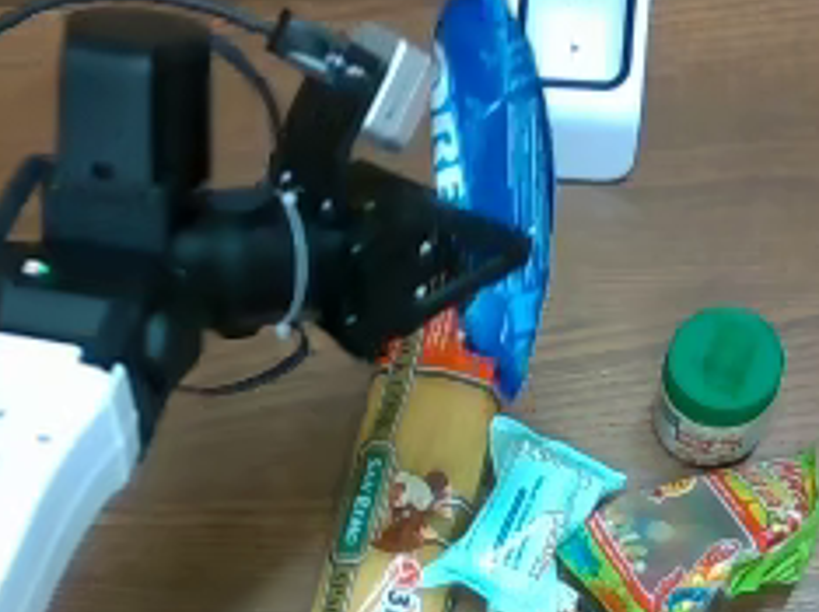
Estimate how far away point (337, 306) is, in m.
0.691
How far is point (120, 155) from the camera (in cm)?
59.8
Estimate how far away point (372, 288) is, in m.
0.664
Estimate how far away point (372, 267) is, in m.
0.659
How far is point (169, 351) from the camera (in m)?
0.587
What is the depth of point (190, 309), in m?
0.606
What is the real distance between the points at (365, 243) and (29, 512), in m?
0.212
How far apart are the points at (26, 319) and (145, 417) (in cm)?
5.7
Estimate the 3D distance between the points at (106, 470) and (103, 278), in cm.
7.1
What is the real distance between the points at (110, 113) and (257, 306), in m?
0.108
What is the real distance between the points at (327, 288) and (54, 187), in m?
0.126
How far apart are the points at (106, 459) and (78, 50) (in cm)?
15.4
